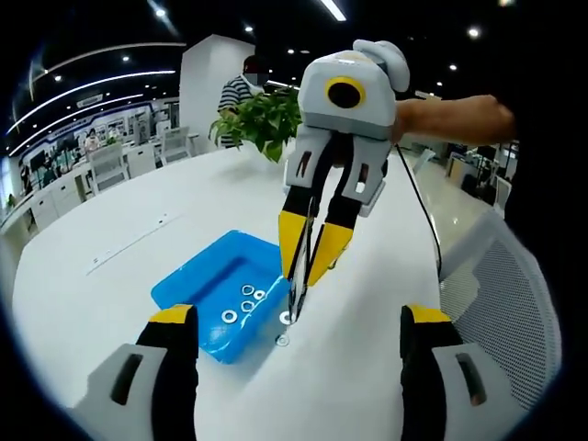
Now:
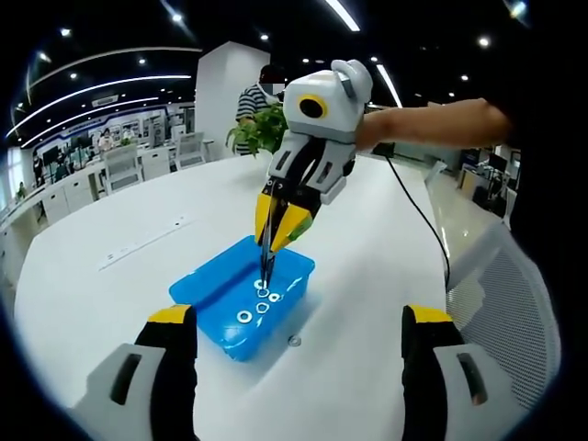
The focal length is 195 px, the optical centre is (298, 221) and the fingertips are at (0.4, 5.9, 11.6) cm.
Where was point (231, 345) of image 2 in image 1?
[217, 348]
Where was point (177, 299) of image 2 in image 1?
[160, 300]
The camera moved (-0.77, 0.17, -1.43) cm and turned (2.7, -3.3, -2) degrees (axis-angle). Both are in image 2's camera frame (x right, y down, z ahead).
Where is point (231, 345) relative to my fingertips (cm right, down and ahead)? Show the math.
In image 1: (217, 348)
Lens distortion: too large to triangulate
Depth by eye ≈ 14.5 cm
Right of the camera ≈ -6.1 cm
Down from the camera ≈ 11.5 cm
From the fingertips = (right, down, depth) − fingertips = (-6.1, 11.5, 14.5) − (0.4, 5.9, 11.6) = (-6.5, 5.6, 2.9) cm
Between the fingers? no
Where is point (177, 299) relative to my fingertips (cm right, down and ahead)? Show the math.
In image 1: (160, 300)
Lens distortion: too large to triangulate
Depth by eye ≈ 19.1 cm
Right of the camera ≈ -14.8 cm
Down from the camera ≈ 9.6 cm
From the fingertips = (right, down, depth) − fingertips = (-14.8, 9.6, 19.1) − (0.4, 5.9, 11.6) = (-15.2, 3.7, 7.5) cm
Between the fingers? no
